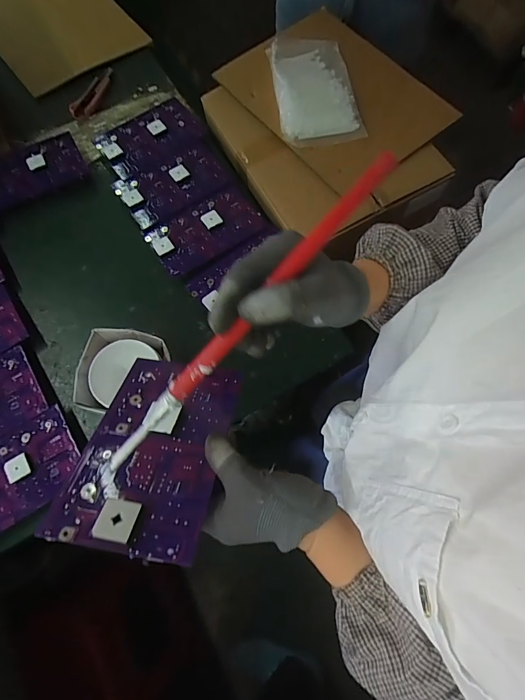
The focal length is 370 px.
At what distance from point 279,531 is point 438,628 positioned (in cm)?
13.5

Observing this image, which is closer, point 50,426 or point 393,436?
point 393,436

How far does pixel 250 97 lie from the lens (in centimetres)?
71.0

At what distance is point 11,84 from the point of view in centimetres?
76.7

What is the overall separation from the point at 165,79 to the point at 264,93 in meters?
0.234

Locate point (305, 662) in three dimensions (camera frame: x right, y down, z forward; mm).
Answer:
(124, 907, 1078)

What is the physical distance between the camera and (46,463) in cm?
54.0

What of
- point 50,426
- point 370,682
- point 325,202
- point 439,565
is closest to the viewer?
point 439,565

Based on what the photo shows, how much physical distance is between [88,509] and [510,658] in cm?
28.8

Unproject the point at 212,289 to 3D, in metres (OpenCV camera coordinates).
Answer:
(-0.084, -0.101, 0.621)

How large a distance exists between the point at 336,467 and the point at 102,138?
2.348ft

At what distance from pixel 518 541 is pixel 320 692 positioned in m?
1.261

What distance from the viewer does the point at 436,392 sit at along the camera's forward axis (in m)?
0.239

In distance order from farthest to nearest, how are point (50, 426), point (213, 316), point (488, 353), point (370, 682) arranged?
point (50, 426)
point (370, 682)
point (213, 316)
point (488, 353)

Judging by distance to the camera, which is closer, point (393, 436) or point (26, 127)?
point (393, 436)

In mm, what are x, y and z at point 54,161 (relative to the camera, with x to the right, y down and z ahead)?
(-390, -352, 694)

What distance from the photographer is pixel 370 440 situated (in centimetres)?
29.1

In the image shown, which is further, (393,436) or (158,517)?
(158,517)

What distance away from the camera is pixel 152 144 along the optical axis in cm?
70.7

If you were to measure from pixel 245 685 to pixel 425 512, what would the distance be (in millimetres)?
1161

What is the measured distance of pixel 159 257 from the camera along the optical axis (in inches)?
25.13

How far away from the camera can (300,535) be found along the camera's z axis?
297 mm

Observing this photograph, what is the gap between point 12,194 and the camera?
671 millimetres
